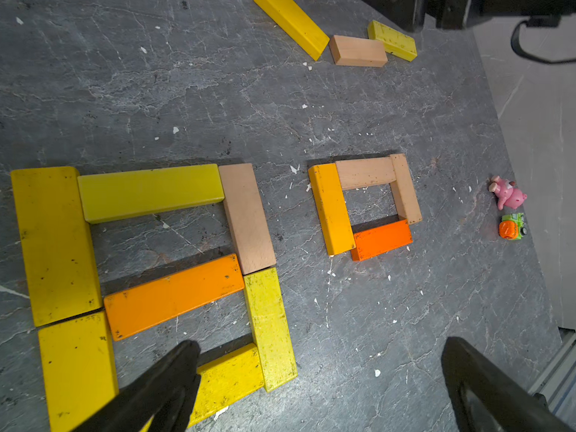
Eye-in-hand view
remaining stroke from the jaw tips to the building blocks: 7.5 centimeters
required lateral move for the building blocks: left
